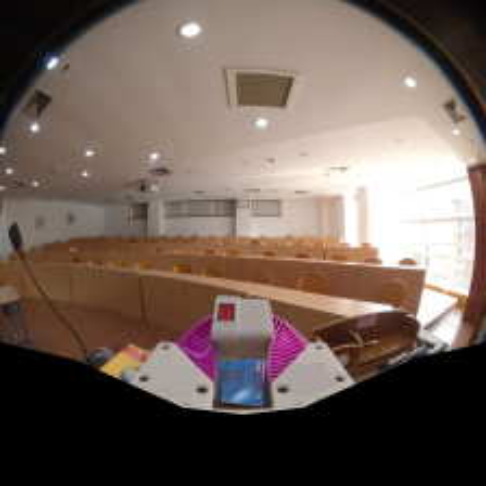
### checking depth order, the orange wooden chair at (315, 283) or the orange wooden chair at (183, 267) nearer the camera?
the orange wooden chair at (315, 283)

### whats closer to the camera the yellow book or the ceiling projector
the yellow book

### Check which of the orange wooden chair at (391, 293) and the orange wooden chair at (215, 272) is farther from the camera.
the orange wooden chair at (215, 272)

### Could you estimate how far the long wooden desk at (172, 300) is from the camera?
221.4 cm

